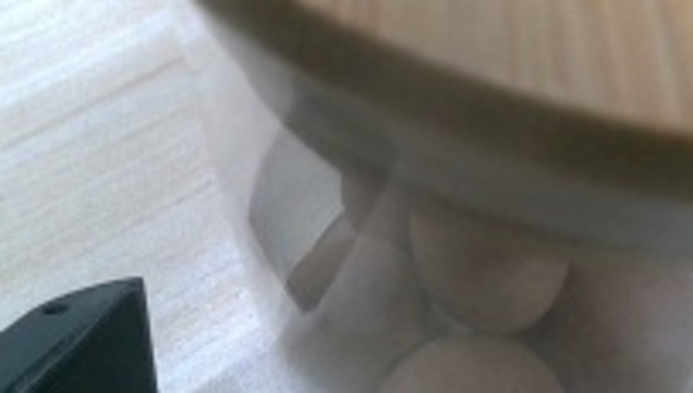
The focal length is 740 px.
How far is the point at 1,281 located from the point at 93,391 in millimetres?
56

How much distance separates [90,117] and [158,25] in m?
0.025

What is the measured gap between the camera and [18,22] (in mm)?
157

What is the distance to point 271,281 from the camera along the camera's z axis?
0.370 ft

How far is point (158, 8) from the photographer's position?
15.9 cm

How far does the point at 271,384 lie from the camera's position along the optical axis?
114 mm

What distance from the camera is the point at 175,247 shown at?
0.418 ft

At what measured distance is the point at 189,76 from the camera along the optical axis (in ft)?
0.487

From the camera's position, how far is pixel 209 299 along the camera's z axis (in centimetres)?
12.2

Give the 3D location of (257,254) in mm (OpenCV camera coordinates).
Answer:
(-14, 9, 120)

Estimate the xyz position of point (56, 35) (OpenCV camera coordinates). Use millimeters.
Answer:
(-56, -31, 155)

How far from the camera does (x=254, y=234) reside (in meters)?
0.121

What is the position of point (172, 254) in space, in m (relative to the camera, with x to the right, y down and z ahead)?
(-0.028, 0.010, 0.126)

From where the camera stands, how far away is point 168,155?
5.44 inches
